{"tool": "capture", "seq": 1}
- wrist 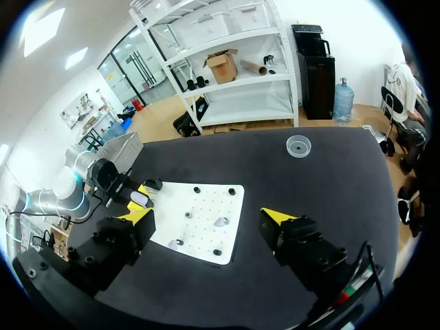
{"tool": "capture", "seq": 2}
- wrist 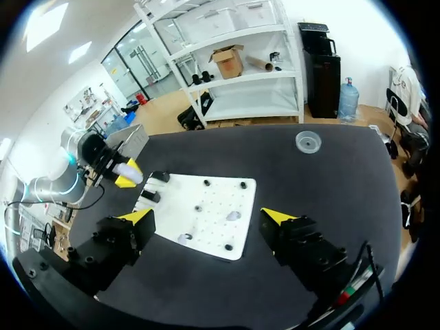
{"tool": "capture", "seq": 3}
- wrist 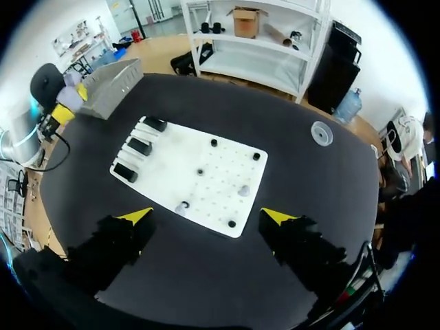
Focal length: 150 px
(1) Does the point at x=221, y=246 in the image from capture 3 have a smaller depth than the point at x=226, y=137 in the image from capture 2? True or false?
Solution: true
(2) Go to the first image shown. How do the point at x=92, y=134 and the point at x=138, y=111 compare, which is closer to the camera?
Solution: the point at x=92, y=134
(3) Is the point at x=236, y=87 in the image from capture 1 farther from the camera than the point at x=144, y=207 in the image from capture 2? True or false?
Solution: true
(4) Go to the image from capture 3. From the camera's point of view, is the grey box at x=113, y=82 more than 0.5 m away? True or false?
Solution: false
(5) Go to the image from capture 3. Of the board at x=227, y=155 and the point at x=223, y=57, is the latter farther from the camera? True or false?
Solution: true
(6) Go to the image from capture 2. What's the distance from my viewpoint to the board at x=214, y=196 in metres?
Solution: 0.29 m
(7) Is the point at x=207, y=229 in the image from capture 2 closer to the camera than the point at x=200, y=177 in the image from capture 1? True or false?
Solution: true
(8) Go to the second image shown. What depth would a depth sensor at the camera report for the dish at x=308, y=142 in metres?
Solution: 0.28 m
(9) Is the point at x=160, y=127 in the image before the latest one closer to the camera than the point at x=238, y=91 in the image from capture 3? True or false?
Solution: false
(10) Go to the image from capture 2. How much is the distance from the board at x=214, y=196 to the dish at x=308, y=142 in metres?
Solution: 0.25 m
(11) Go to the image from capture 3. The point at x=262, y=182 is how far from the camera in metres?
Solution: 0.24 m
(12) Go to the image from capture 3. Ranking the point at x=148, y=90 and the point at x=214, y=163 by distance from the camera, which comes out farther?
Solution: the point at x=148, y=90
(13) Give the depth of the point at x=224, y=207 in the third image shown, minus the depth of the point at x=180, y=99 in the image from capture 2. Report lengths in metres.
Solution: -2.64 m
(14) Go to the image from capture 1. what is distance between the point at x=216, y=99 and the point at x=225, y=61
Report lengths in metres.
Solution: 0.94 m
